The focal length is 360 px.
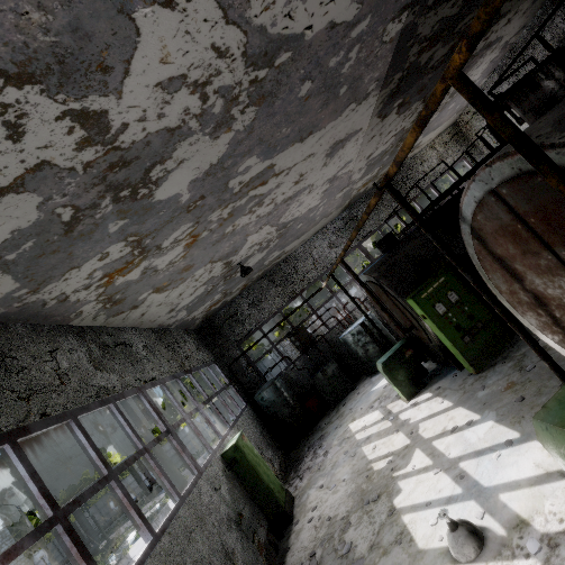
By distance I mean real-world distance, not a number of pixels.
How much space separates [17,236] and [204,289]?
8.28 metres

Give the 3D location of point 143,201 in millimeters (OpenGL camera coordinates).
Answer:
(-2259, 1354, -6024)

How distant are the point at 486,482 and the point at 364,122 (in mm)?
8716

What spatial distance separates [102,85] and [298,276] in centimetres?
1493

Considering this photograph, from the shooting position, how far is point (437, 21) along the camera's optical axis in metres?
7.40

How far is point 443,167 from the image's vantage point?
742 inches

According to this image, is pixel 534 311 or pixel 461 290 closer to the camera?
pixel 534 311

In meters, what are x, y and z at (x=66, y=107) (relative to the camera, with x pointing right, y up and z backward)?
(-2.18, 1.80, -3.73)

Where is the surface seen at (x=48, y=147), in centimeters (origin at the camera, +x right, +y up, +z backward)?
(-251, 148, -402)

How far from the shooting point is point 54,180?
446 cm

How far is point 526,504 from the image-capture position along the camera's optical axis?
4.73 m

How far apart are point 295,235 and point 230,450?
8868 millimetres

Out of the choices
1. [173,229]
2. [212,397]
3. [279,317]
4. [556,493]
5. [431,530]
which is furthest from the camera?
[279,317]

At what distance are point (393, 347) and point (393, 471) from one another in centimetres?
403

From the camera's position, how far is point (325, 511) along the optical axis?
8.96m

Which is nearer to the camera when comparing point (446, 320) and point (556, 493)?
point (556, 493)

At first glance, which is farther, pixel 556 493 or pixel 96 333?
pixel 96 333

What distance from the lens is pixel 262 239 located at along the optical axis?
501 inches

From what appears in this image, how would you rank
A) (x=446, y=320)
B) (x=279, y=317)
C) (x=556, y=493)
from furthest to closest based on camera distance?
(x=279, y=317) → (x=446, y=320) → (x=556, y=493)

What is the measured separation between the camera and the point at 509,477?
5.32 m

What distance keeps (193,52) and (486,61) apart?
553 inches

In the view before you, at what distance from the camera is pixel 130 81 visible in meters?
3.92

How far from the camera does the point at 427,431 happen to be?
8311 mm
